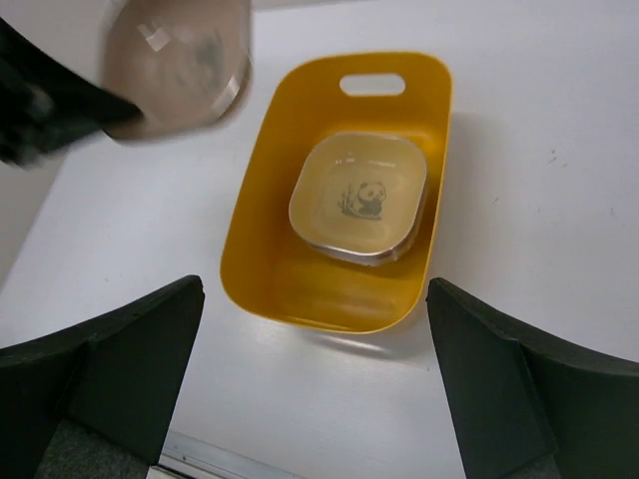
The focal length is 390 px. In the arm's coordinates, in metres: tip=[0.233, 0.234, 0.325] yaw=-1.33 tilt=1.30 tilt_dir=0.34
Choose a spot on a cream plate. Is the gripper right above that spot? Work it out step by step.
Cream plate: at (361, 194)
Spot straight below the gripper: (418, 364)
Offset right in the image ~ -0.045 m
Offset up in the image ~ 0.189 m
Image right, in the arm's axes = (cos(yaw), sin(yaw)) = (cos(-1.33), sin(-1.33)) = (0.238, -0.971)
Image up, in the arm's axes = (-sin(yaw), cos(yaw)) = (0.971, 0.238)
Move = offset right * image right + offset up * image up = -0.045 * (0.238, -0.971) + 0.189 * (0.971, 0.238) = (0.173, 0.089) m
New position = tip + move = (0.233, 0.234) + (0.173, 0.089) = (0.406, 0.323) m
Distance to move = sqrt(0.173**2 + 0.089**2) = 0.195 m
Lined up (within 0.02 m)? 0.195 >= 0.02, so no
